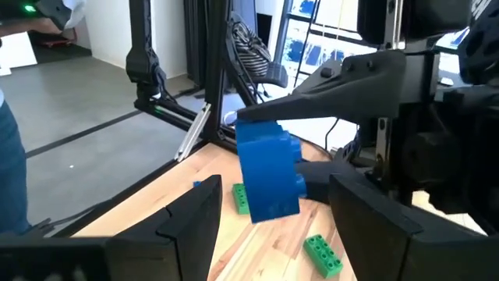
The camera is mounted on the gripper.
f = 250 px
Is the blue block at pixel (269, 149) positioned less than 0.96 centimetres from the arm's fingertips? nope
